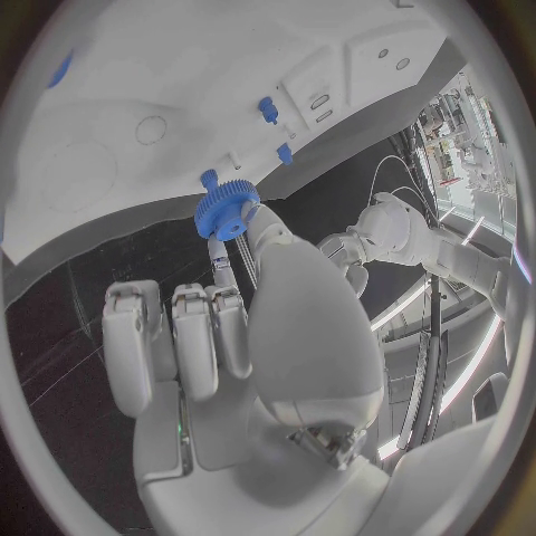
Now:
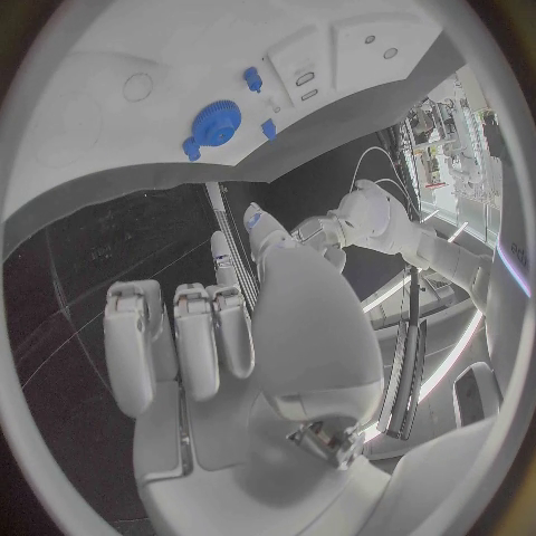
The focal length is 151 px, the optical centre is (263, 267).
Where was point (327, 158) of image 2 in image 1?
[341, 169]
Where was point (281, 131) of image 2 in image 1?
[296, 152]
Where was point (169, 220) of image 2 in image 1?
[188, 241]
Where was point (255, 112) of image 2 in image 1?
[270, 139]
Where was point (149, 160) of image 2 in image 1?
[167, 194]
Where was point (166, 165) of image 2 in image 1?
[185, 197]
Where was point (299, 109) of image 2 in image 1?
[314, 131]
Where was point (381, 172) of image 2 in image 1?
[397, 181]
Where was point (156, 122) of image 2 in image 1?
[173, 160]
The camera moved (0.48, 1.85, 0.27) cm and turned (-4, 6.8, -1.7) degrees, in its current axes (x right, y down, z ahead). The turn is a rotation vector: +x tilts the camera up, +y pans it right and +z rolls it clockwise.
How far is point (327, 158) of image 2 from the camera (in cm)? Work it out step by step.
Match in image 1: (341, 169)
Lens distortion: too large to triangulate
Estimated depth ~ 74.1 cm
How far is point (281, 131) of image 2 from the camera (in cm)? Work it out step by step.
Match in image 1: (296, 152)
Lens distortion: too large to triangulate
Estimated depth ~ 25.6 cm
